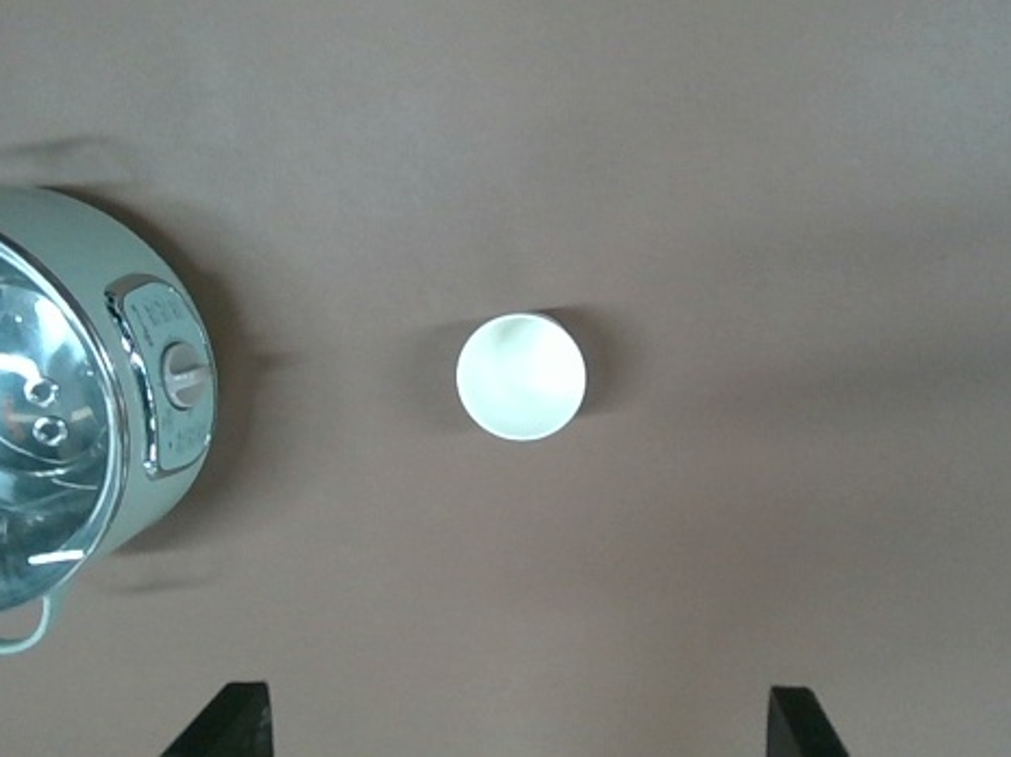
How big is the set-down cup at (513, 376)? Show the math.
True span ~ 7.9 cm
Edges: (455, 376), (588, 376)
Span in pixels = 588 - 455 = 133 px
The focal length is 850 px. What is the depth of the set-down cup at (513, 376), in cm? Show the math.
Depth = focal length * true span / span in pixels = 850 * 7.9 / 133 = 50.5 cm
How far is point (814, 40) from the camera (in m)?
0.528
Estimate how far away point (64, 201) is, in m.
0.518
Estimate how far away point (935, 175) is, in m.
0.546
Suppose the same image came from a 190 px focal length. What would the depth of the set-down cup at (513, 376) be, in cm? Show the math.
Depth = focal length * true span / span in pixels = 190 * 7.9 / 133 = 11.3 cm
